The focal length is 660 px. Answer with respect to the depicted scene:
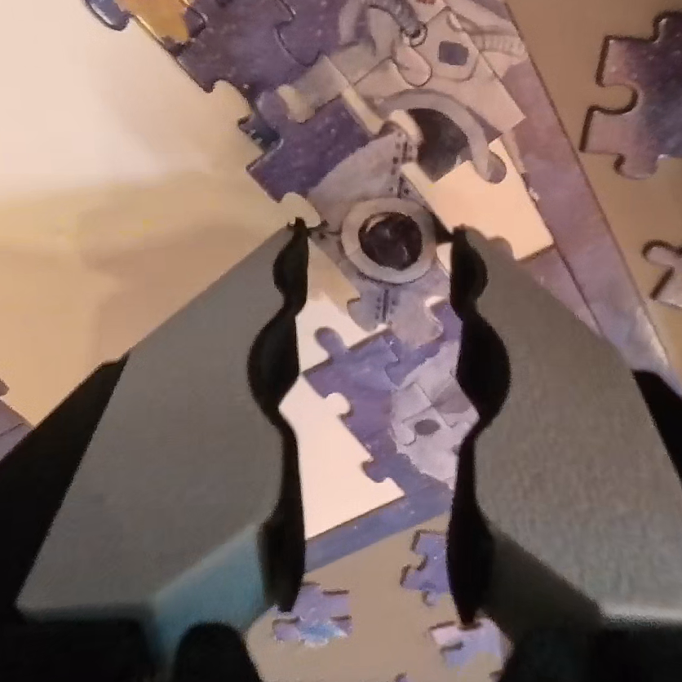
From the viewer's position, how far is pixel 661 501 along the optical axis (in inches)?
2.88

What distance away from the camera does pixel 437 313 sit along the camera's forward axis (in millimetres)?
186

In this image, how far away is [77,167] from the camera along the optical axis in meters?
0.163

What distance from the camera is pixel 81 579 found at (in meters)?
0.069

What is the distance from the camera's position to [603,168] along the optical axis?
0.525 ft

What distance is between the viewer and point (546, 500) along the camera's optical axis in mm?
74

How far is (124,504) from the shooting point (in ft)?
0.251

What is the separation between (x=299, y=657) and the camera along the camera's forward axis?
285 mm

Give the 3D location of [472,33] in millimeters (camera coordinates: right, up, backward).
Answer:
(30, 71, -143)

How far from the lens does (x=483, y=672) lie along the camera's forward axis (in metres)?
0.293
